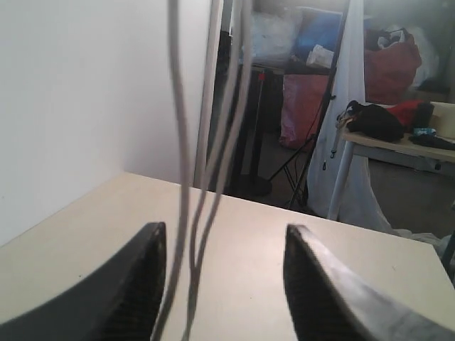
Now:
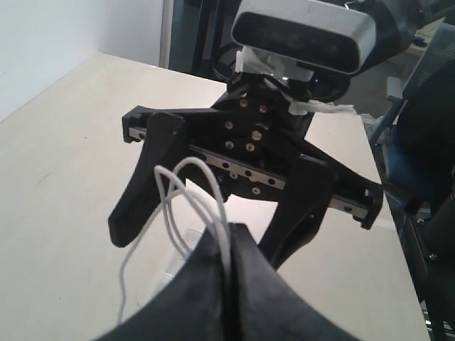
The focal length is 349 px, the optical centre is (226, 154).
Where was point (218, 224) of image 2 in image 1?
moved
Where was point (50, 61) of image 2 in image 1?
[63, 184]
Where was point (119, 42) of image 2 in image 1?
[148, 161]
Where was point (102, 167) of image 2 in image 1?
hidden
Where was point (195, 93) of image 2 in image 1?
[223, 216]
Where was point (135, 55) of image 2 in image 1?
[166, 174]
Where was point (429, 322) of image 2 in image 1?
out of view
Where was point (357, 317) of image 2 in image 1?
out of view
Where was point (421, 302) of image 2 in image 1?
out of view
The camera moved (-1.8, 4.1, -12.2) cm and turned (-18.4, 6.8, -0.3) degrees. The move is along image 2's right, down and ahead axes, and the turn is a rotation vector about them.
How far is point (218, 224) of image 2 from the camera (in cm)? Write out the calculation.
Match in image 1: it moved, so can't triangulate
Estimated depth ≈ 11.3 cm
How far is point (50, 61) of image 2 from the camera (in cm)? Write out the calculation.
Match in image 1: (63, 184)
Lens distortion: small
Corrected for the turn = (63, 184) rotated by (18.4, -6.8, 0.3) degrees = (4, 67)
Parallax in x = 4 - 50 = -46 px
Pixels from centre = 4 - 226 = -222 px
Depth = (focal length * move right - pixels from centre * move ahead) / parallax = (349 * (-1.8) - (-222) * (-12.2)) / (-46) = (-628.2 - 2708.4) / (-46) = -3336.6 / (-46) = 72.5 cm
